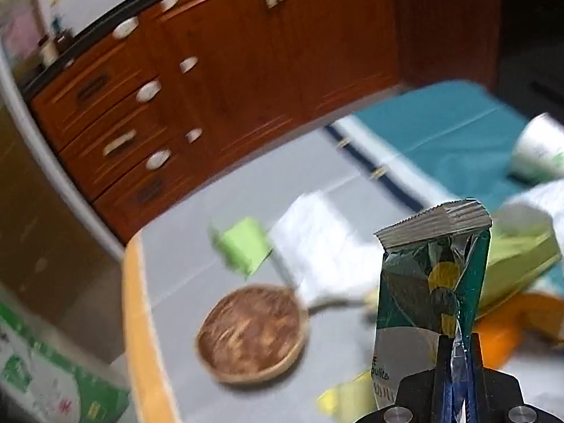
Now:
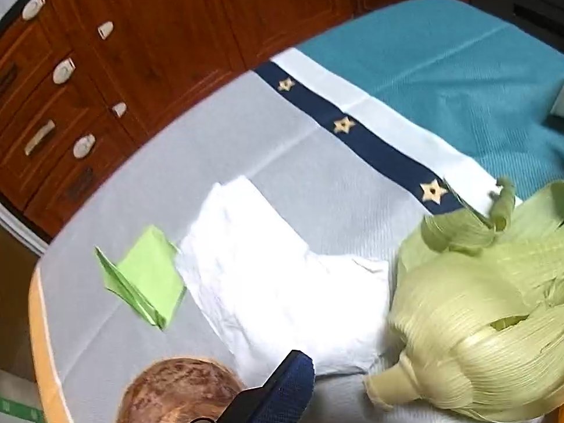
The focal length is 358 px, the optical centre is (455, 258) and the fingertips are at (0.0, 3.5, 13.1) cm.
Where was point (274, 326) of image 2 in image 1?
[329, 273]
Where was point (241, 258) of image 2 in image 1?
[314, 233]
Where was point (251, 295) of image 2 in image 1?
[317, 252]
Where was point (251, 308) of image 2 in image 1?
[317, 263]
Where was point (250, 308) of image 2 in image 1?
[316, 262]
